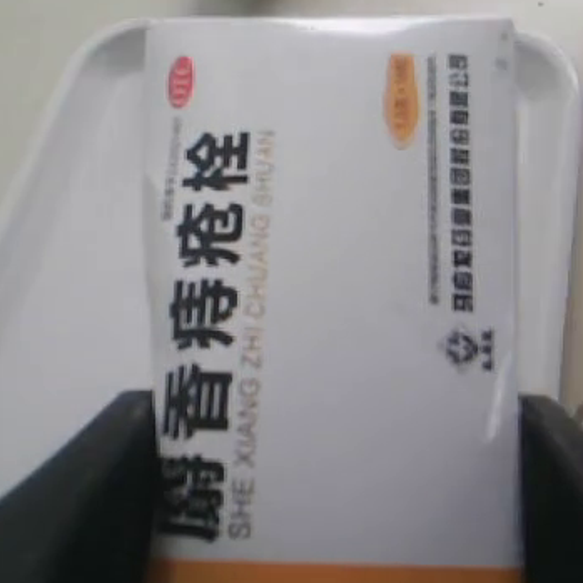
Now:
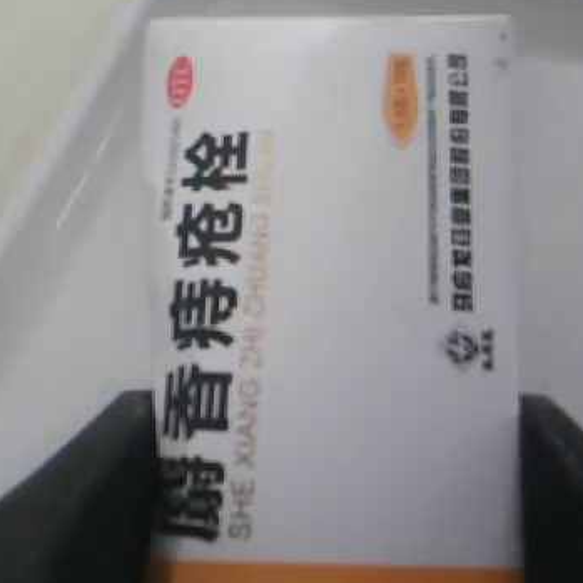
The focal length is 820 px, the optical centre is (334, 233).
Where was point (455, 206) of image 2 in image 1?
moved
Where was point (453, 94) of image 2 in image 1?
moved
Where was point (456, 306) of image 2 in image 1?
moved
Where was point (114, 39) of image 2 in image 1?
[36, 135]
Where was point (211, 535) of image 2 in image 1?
moved
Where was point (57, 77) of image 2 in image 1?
out of view
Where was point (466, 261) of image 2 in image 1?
moved
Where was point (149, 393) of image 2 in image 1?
on the gripper
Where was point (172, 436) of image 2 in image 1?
moved
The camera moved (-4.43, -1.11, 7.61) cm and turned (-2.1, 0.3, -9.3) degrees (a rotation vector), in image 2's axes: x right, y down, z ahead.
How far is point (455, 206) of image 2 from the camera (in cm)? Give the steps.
In image 1: it moved, so can't triangulate
Estimated depth ≈ 11.4 cm
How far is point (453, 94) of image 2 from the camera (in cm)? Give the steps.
In image 1: it moved, so can't triangulate
Estimated depth ≈ 11.8 cm
